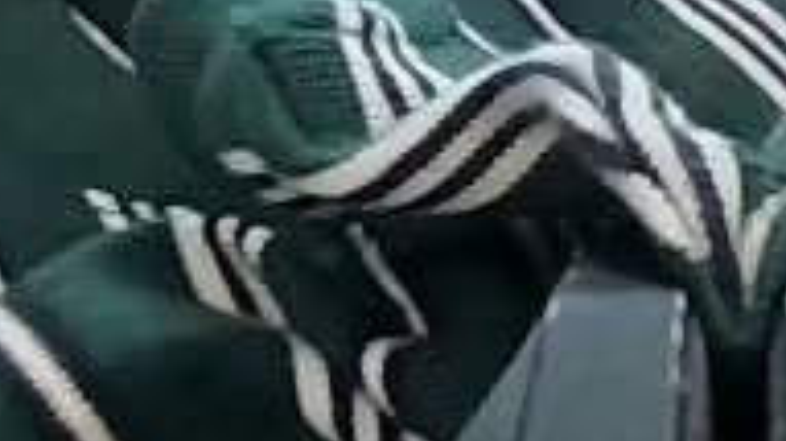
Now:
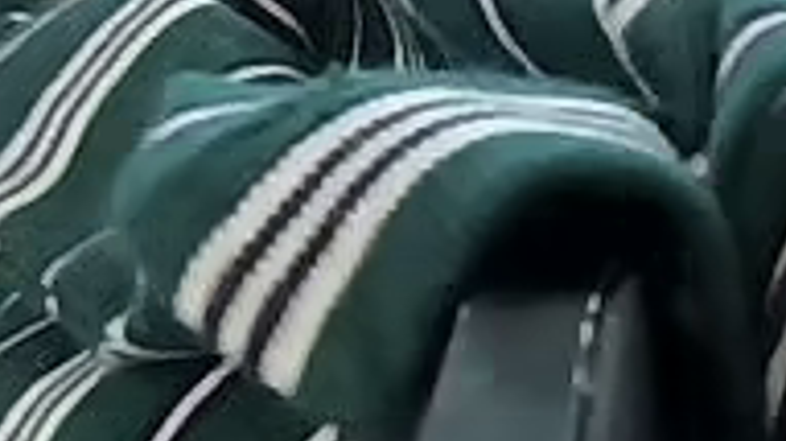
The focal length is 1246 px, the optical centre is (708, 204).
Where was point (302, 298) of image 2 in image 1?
moved
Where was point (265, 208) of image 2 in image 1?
moved
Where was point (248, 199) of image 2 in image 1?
moved
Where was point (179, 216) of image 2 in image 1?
on the gripper
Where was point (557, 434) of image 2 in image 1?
on the gripper
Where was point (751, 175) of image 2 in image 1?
on the gripper
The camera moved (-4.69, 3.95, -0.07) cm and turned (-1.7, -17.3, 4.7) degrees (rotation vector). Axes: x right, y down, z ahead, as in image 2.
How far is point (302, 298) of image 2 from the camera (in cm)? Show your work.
Match in image 1: it moved, so can't triangulate
Depth ≈ 7.8 cm
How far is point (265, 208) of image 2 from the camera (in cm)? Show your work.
Match in image 1: it moved, so can't triangulate
Depth ≈ 8.1 cm
